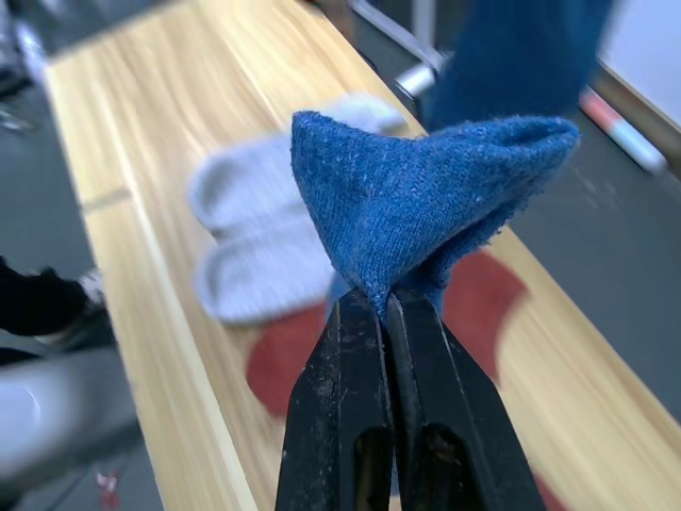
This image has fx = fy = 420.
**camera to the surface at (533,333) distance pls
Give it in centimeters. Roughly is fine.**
That's 27 cm.

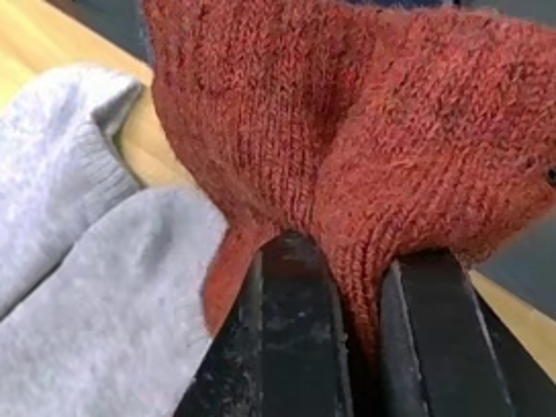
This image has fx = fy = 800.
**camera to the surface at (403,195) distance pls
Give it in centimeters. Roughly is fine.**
That's 8 cm.

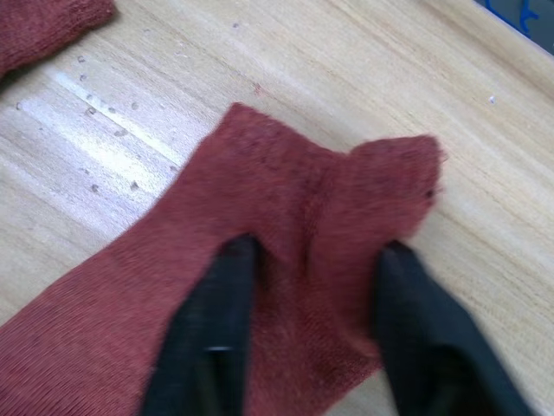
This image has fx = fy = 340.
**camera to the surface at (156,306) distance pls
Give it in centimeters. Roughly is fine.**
That's 9 cm.

